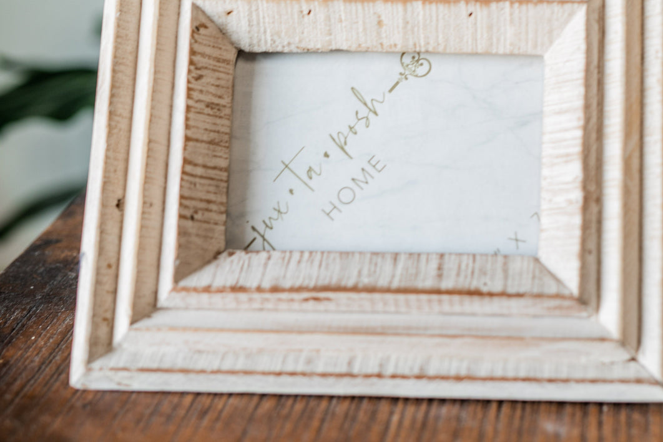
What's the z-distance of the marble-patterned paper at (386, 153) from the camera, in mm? 380 mm
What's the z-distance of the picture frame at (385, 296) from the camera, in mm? 351 mm
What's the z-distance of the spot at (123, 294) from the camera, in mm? 355 mm
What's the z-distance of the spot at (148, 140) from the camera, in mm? 363 mm
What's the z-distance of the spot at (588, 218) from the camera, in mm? 351 mm
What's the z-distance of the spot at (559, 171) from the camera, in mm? 362 mm
